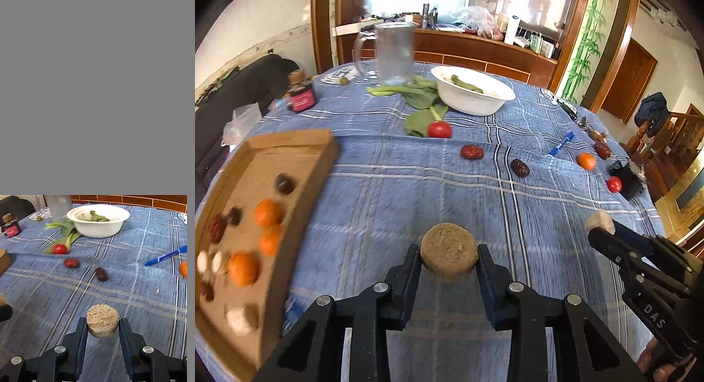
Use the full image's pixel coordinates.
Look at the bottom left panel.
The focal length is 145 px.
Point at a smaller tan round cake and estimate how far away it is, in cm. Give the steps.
Pixel: (103, 320)
Edge pixels: (87, 324), (120, 316)
Span in the image = sqrt((120 - 87)^2 + (324 - 316)^2) = 34 px
Physical span ≈ 2.7 cm
Distance = focal length * physical span / span in the image = 145 * 2.7 / 34 = 11.5 cm
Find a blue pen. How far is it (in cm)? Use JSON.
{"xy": [169, 254], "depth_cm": 26.1}
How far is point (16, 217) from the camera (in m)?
1.081
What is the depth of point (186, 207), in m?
0.633
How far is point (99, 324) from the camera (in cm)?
11.0
